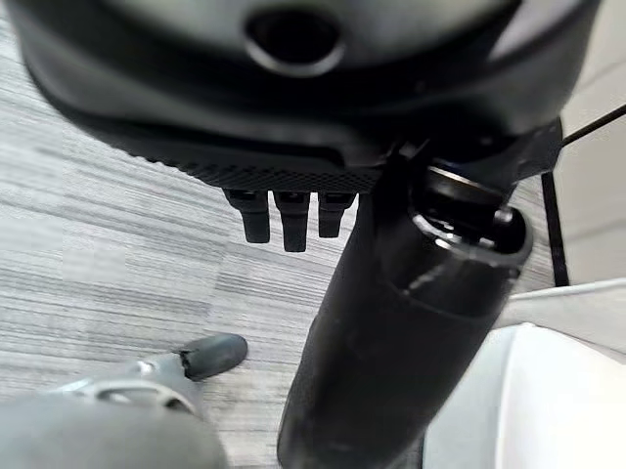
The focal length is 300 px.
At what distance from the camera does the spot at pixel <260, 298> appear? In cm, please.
about 61 cm
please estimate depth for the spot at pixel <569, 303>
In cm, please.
about 43 cm
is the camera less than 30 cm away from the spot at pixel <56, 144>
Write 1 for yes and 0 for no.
0
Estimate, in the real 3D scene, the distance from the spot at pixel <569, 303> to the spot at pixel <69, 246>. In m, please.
about 0.80 m
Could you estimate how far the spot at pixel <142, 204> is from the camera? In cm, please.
about 56 cm
